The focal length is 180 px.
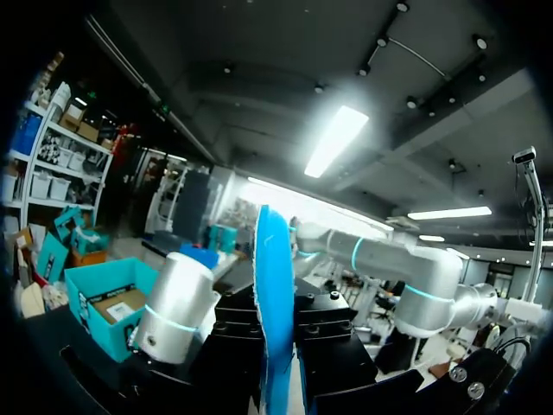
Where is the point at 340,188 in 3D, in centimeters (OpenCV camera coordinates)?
(166.2, -79.0, 528.8)

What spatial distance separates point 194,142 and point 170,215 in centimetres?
216.8

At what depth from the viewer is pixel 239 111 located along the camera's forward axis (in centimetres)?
352.5

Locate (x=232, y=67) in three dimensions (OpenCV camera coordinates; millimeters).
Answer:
(-836, -2375, 2138)

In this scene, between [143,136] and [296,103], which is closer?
[296,103]

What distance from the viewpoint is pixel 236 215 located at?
20.101 ft

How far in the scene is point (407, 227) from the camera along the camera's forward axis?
585.2 centimetres

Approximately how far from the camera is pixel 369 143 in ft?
9.891

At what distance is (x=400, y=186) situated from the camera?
155.76 inches

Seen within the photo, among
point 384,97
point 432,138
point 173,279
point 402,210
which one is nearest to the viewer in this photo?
point 173,279

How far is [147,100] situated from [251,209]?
15.388ft

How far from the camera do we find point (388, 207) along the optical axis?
19.109 feet

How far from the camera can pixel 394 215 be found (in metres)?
5.605

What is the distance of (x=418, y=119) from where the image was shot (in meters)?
1.753

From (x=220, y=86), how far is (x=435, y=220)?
684.9 centimetres

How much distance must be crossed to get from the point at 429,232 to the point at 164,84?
887.9cm

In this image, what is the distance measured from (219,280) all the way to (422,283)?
1.472 meters

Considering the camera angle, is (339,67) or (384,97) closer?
(339,67)

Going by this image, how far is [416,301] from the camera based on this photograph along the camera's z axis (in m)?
0.252

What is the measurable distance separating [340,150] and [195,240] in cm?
205.4

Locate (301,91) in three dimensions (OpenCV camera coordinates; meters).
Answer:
(0.257, -1.929, 2.383)

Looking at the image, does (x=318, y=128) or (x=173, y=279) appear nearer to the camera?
(x=173, y=279)

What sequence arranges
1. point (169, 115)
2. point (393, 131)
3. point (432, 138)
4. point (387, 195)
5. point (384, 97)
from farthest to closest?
point (387, 195) → point (169, 115) → point (393, 131) → point (384, 97) → point (432, 138)
